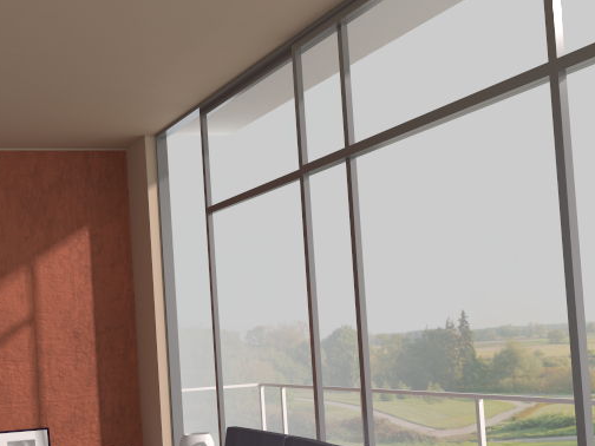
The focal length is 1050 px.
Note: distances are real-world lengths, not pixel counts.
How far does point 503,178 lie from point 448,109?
20276mm

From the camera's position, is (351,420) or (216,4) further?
(351,420)

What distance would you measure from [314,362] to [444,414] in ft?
62.8

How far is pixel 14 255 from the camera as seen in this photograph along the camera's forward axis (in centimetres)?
849

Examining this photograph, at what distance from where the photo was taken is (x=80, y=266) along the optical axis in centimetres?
871

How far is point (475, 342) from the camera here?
2436cm

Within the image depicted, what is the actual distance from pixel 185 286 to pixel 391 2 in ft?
69.3

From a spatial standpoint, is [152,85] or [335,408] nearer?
[152,85]

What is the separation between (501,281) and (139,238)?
16.8 m

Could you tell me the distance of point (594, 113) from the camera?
79.3 feet

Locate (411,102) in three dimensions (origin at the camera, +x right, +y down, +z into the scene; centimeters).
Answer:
(263, -281, 2522)

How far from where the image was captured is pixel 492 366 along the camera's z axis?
2421 cm

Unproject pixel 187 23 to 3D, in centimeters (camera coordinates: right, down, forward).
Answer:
(-59, -106, 562)

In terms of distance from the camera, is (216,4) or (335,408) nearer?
(216,4)

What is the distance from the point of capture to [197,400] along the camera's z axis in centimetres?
2596

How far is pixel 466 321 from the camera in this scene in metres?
24.5

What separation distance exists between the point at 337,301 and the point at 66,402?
55.8ft

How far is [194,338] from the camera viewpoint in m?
26.1

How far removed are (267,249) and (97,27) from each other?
20.3 metres

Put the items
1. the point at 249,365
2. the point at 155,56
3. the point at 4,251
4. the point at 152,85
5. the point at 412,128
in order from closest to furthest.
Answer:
the point at 412,128 → the point at 155,56 → the point at 152,85 → the point at 4,251 → the point at 249,365

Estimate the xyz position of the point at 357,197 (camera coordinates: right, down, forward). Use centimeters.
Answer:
(31, -13, 555)

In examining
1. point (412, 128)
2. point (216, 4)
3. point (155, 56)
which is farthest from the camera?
point (155, 56)

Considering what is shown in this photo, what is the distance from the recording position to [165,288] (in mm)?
8362
